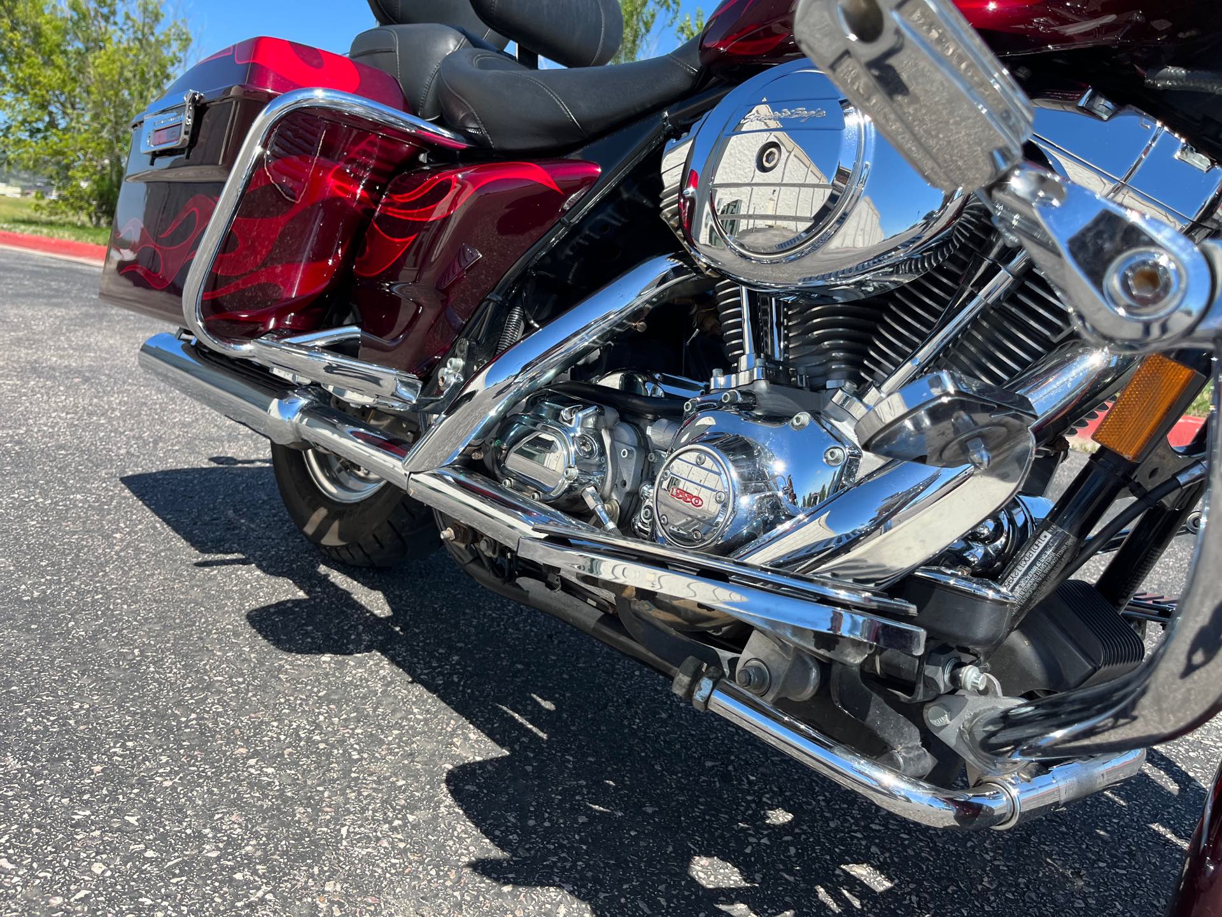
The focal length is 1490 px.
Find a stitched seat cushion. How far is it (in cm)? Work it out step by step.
Position in the image: (556, 98)
Endpoints: (442, 107), (698, 83)
Apparent size = √((698 − 442)² + (107 − 83)²) = 257 px
True size ≈ 25.7 cm
Depth = focal length × true size ÷ apparent size = 1490 × 25.7 ÷ 257 = 149.0 cm
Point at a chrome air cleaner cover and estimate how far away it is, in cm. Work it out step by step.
Position in the image: (802, 191)
Endpoints: (672, 144), (939, 244)
Apparent size = √((939 − 672)² + (244 − 144)²) = 285 px
True size ≈ 22.5 cm
Depth = focal length × true size ÷ apparent size = 1490 × 22.5 ÷ 285 = 117.6 cm
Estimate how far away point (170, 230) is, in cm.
174.4
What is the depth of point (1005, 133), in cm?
90.7
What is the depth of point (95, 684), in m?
1.537
